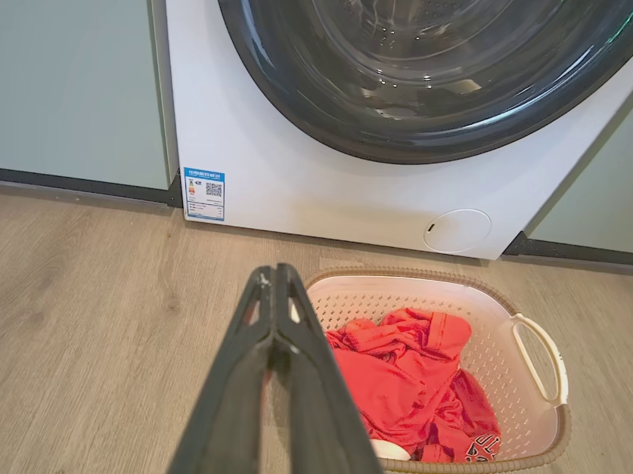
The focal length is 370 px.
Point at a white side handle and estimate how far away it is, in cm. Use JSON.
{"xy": [560, 399], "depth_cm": 37.7}
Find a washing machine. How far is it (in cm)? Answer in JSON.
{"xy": [398, 94], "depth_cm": 46.9}
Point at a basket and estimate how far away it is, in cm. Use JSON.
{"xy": [355, 293], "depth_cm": 50.6}
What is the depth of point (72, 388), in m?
0.482
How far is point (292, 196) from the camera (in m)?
0.623
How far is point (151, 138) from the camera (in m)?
0.573
